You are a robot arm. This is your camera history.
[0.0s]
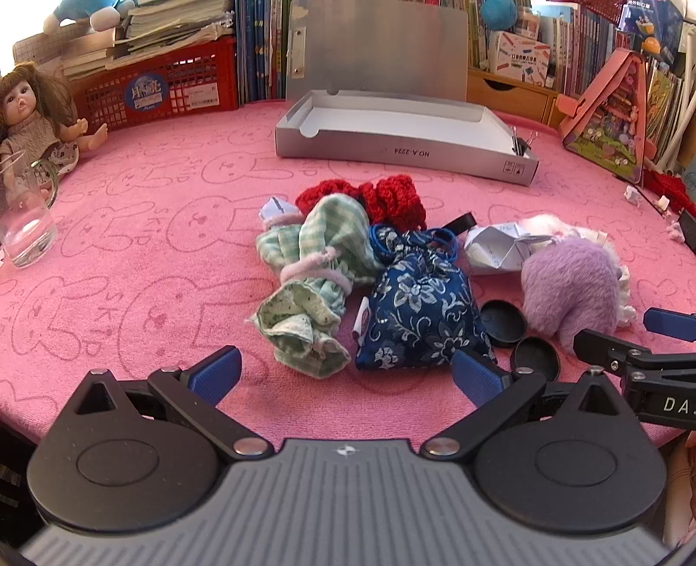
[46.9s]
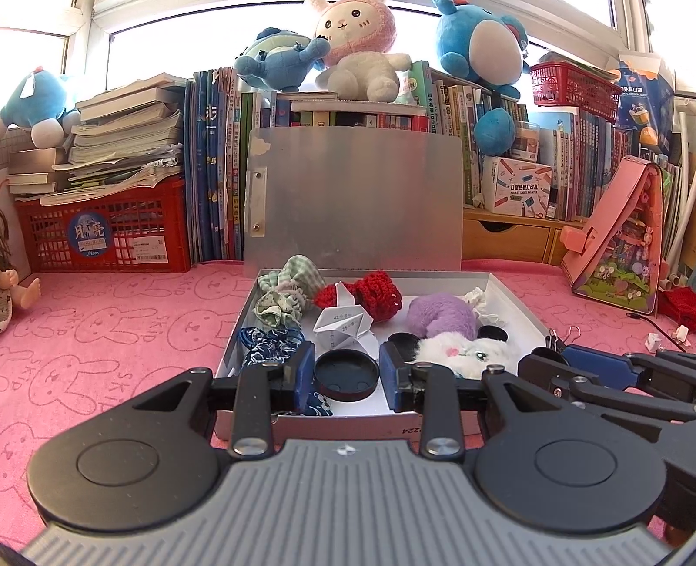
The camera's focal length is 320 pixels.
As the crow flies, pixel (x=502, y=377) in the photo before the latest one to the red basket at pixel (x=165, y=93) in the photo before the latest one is 64.9 centimetres.
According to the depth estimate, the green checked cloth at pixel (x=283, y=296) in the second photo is 29.7 centimetres from the camera.
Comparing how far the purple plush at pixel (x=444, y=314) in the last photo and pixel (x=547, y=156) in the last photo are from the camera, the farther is pixel (x=547, y=156) in the last photo.
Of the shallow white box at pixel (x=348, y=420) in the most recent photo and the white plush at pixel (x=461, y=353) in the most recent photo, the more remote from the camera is the white plush.
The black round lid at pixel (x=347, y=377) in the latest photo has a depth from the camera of 15.0 centimetres.
